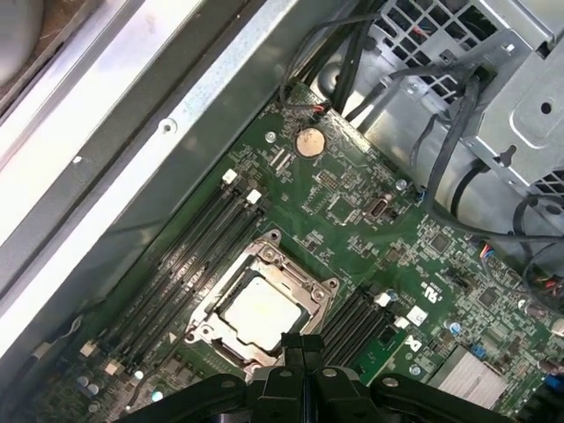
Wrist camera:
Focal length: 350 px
camera-to-surface at (444, 47) distance (mm): 218
the surface at (137, 238) depth value (mm): 207
3D distance between the surface at (509, 308) and the surface at (517, 25) (mm): 204
closer one (the surface at (509, 308), the surface at (517, 25)): surface at (517, 25)
range the surface at (70, 309) to the surface at (471, 13) (mm): 280
the surface at (73, 367) range from camera (mm): 248
